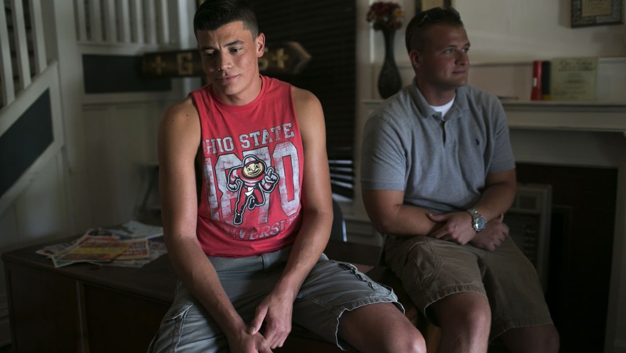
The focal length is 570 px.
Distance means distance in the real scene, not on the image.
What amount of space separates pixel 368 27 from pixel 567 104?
118cm

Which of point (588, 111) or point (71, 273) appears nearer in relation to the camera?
point (71, 273)

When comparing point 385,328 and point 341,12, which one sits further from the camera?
point 341,12

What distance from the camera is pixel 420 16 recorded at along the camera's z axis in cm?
212

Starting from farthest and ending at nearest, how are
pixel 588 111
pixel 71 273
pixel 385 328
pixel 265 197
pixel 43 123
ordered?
pixel 43 123
pixel 588 111
pixel 71 273
pixel 265 197
pixel 385 328

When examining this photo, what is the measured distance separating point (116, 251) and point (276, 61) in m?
1.40

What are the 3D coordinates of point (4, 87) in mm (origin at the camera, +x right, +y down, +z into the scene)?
(-1601, -460, 2961)

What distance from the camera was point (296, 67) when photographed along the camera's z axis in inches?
124

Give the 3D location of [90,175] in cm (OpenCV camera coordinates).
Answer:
(-137, -1, 351)

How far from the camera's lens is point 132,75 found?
371 cm

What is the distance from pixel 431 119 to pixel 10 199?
223cm

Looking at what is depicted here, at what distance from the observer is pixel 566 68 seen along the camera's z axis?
8.65ft

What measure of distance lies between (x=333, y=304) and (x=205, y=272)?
1.18 ft

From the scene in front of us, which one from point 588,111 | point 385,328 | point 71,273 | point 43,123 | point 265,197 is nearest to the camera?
point 385,328

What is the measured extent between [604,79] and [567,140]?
1.07 feet

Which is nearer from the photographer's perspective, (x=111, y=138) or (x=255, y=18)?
(x=255, y=18)

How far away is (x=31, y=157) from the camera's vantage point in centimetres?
308

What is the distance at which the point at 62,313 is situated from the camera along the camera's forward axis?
2.15 metres

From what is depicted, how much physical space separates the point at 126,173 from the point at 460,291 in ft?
8.91

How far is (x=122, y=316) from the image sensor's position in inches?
78.6

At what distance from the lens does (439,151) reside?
6.51 ft

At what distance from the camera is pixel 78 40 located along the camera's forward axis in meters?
3.34

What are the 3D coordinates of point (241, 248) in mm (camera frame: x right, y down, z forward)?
(-209, 209, 1670)
